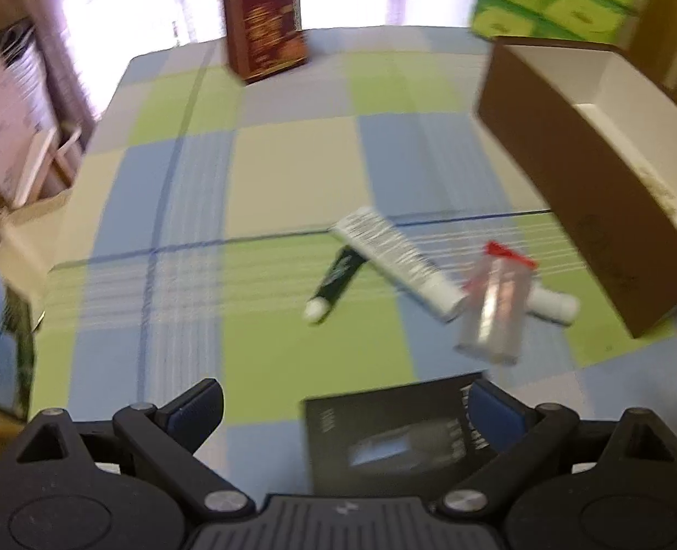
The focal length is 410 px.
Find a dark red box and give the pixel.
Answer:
(263, 24)

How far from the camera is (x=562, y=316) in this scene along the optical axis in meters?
0.313

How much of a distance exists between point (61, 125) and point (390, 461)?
1.768 metres

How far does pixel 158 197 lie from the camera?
409 millimetres

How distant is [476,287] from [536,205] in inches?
6.44

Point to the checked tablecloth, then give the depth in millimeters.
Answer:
[294,164], 432 millimeters

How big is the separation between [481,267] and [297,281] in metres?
0.155

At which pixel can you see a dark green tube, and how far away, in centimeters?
[339,282], 34.8 centimeters

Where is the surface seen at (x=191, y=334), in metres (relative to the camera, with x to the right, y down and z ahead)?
(-0.123, 0.049, 0.327)

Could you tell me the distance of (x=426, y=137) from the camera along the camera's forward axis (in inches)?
18.03

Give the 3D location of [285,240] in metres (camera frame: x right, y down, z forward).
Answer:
(-0.049, -0.032, 0.378)

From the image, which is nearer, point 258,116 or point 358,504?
point 358,504

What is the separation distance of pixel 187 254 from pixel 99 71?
137.8cm

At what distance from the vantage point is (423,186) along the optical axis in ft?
1.360

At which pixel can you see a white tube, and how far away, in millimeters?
(396, 261), 346 millimeters

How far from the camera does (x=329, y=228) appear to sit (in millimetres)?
384

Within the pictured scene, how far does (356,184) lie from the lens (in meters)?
0.416

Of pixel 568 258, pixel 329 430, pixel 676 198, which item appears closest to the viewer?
pixel 329 430

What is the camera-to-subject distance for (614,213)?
0.303m

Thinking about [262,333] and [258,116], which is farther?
[258,116]

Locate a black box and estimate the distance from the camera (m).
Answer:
(398, 442), 0.242 m

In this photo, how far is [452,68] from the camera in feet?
1.810

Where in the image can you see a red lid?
(509, 254)
